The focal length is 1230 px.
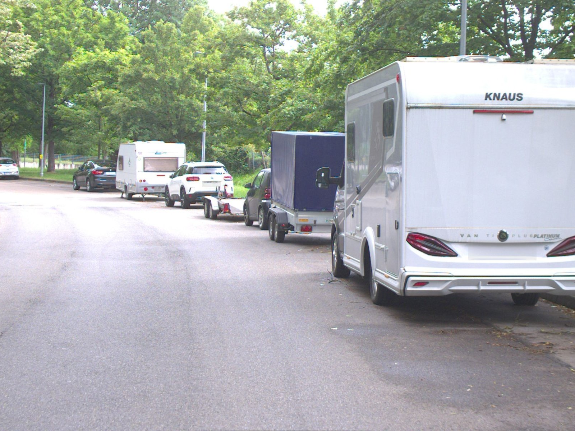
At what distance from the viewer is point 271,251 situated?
912 inches

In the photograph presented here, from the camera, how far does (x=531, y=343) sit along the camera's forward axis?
1173cm

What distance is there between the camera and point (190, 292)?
1605 cm

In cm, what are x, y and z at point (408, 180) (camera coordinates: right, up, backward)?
(126, 37, -1284)

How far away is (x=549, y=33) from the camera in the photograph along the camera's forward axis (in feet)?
84.4

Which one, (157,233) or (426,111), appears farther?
(157,233)

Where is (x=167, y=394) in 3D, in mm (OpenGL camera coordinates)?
(-854, -1266, -8737)

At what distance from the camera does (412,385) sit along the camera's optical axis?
930cm

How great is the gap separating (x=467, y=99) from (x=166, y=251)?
37.1ft

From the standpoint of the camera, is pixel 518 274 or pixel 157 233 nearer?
pixel 518 274

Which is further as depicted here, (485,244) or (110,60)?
(110,60)

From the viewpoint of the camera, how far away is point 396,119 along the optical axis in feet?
45.8

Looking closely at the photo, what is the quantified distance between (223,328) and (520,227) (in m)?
3.26

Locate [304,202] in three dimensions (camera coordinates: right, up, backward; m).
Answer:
(0.35, 0.26, -25.22)

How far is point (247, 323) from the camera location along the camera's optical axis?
12.8 meters

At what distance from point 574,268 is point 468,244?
3.75 feet

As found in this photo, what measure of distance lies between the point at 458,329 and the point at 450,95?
241 cm

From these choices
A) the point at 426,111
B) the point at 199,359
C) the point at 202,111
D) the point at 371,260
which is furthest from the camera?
the point at 202,111

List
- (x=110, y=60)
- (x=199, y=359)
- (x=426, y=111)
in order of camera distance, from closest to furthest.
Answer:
(x=199, y=359)
(x=426, y=111)
(x=110, y=60)

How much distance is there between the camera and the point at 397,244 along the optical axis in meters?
13.7

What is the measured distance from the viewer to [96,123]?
75932mm

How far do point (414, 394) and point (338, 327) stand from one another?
3.83m

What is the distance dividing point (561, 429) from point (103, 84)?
5997 cm
